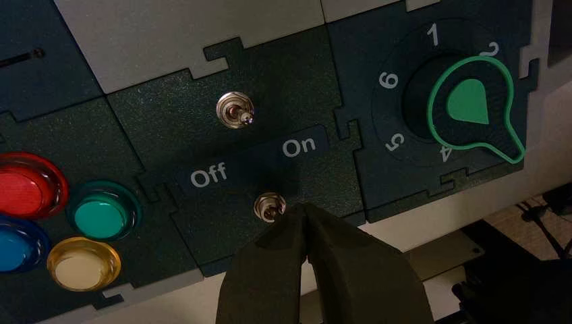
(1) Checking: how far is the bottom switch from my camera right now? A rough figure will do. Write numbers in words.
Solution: six inches
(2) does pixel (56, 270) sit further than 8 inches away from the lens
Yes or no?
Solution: no
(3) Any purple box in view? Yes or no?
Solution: no
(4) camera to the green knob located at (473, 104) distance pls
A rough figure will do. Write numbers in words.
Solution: five inches
